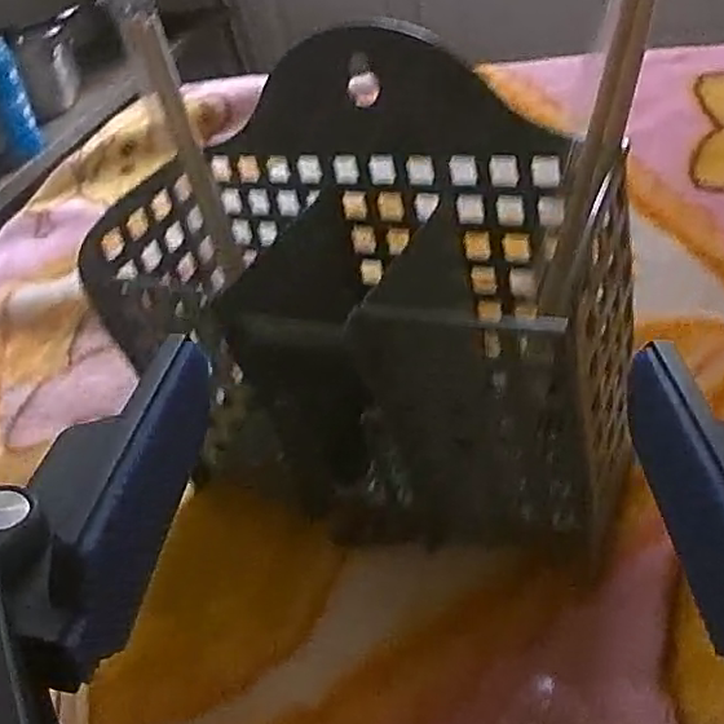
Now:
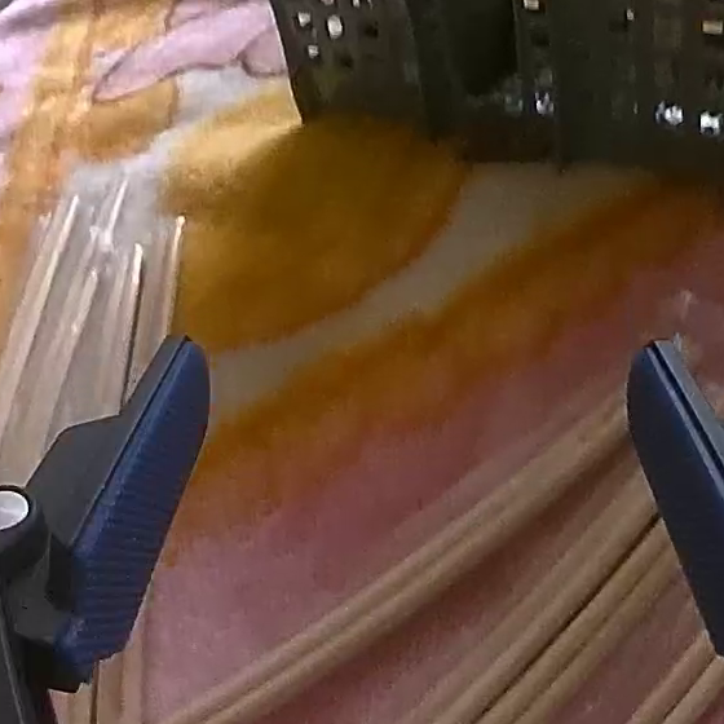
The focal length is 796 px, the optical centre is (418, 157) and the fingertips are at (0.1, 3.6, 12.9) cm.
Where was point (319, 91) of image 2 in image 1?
[206, 465]
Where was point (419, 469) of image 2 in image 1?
out of view
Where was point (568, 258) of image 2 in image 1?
[434, 650]
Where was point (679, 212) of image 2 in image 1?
[540, 593]
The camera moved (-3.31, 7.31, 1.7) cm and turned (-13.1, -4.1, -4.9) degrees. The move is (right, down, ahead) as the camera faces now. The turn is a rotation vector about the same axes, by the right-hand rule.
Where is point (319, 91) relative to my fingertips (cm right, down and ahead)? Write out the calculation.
In image 1: (206, 465)
Lens distortion: too large to triangulate
Estimated depth: about 30.9 cm
Right of the camera = (x - centre x) * depth / focal length = (319 - 418) * 30.9 / 796 = -3.8 cm
Down from the camera = (y - centre y) * depth / focal length = (91 - 157) * 30.9 / 796 = -2.6 cm
From the fingertips = (right, down, depth) - fingertips = (-3.8, -2.6, 30.9) - (0.1, 3.6, 12.9) = (-3.9, -6.2, 18.0) cm
Between the fingers? no
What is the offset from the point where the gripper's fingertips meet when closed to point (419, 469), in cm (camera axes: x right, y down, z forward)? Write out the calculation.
In image 1: out of view, so can't triangulate
Estimated depth: about 18.4 cm
Right of the camera: about 0.0 cm
Down from the camera: about 7.6 cm
From the fingertips = (right, down, depth) - fingertips = (0.0, 7.6, 18.4) - (0.1, 3.6, 12.9) = (-0.1, 4.0, 5.5) cm
Between the fingers? no
